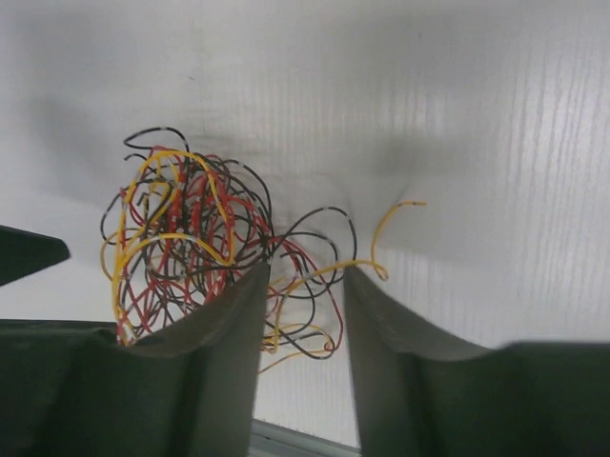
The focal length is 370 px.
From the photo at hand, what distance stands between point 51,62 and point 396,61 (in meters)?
0.22

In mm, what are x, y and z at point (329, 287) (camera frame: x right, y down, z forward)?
(13, 32, 209)

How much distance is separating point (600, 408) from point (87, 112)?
282mm

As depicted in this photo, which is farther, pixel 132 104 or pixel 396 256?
pixel 132 104

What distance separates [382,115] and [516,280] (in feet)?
0.32

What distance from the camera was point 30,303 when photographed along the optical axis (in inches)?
12.56

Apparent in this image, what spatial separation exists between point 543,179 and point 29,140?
0.32 meters

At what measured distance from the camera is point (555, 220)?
157 mm

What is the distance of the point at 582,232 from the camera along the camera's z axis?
15.5 centimetres

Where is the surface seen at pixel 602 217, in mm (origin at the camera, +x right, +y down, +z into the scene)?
(123, -5, 150)

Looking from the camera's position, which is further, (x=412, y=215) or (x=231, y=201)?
(x=231, y=201)

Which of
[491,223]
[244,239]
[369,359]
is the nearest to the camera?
[369,359]

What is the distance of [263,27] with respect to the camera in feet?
0.59

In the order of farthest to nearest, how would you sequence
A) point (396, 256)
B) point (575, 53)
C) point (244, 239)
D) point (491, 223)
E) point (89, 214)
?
1. point (89, 214)
2. point (244, 239)
3. point (396, 256)
4. point (491, 223)
5. point (575, 53)

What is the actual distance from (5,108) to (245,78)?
200mm

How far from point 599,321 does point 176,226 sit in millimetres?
211

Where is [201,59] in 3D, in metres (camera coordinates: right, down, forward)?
(-0.056, -0.092, 0.197)

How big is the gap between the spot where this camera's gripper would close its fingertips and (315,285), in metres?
0.07

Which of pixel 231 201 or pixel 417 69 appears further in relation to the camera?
pixel 231 201

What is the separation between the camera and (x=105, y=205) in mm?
256

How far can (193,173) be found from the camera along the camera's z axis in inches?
8.05

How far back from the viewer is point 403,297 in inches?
7.63

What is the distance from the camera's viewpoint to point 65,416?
0.03 m

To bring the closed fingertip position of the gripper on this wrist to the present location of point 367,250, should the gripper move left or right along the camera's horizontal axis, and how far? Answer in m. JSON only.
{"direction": "right", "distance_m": 0.034}

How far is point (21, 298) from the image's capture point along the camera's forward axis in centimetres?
32.1

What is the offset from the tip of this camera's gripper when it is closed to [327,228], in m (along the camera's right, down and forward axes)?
(0.013, -0.019, 0.049)

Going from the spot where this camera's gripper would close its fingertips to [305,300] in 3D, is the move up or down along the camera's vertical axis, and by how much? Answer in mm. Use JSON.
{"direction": "down", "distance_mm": 24}
